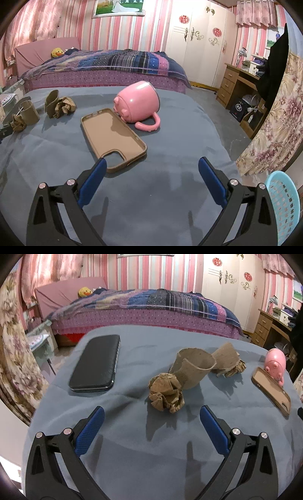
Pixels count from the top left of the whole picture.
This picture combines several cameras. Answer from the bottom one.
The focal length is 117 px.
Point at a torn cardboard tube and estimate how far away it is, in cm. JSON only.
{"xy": [193, 369], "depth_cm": 13.2}
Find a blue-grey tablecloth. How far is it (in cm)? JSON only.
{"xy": [132, 443], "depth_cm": 11.3}
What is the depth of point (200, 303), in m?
0.786
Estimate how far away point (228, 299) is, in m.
1.580
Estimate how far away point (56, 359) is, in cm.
106.4
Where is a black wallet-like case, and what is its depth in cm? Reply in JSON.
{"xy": [96, 363], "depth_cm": 18.8}
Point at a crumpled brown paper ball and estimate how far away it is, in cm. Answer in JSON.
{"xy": [166, 395], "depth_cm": 13.3}
